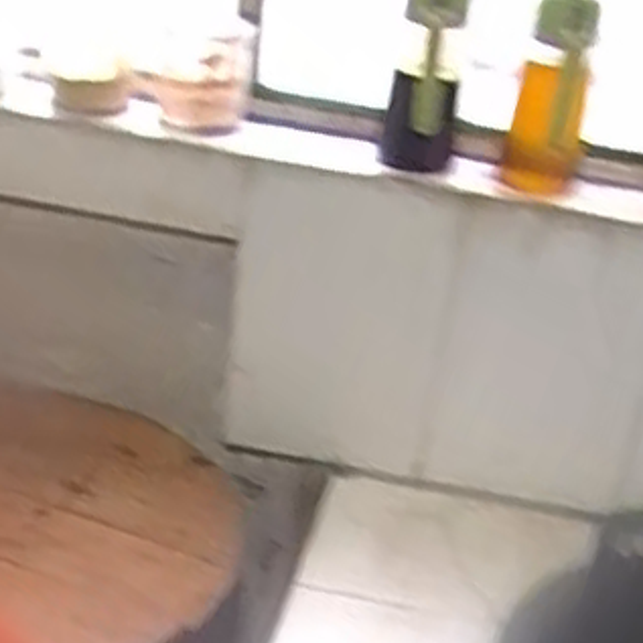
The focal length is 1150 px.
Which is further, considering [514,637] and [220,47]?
[220,47]

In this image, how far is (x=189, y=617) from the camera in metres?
0.900

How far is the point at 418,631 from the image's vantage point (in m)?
0.924

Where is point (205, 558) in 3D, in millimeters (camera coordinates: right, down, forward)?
(-98, 201, 960)

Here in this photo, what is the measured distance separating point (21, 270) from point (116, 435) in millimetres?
193

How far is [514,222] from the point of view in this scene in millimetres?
1035

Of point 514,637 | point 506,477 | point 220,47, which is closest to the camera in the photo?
point 514,637

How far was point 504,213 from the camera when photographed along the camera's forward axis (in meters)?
1.026

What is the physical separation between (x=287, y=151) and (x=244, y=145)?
0.129 ft

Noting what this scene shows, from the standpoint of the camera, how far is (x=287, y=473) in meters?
1.183

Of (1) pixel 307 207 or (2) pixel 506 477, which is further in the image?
(2) pixel 506 477

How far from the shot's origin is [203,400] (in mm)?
1137

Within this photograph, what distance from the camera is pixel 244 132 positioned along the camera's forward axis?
1.083 metres

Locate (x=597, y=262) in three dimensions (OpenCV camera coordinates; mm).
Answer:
(253, -54, 1047)

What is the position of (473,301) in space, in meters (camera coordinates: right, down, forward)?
(0.143, -0.019, 1.076)

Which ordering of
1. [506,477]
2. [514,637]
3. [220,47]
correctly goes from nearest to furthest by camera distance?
[514,637] → [220,47] → [506,477]

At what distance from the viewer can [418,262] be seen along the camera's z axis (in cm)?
105.7

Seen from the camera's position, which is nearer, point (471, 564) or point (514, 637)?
point (514, 637)

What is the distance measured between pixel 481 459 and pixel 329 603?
0.260m

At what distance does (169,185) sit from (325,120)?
0.158 metres

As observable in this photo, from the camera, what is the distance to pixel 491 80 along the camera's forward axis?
1.079 metres

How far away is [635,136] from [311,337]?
36.0 cm

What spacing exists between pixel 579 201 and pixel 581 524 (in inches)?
12.17
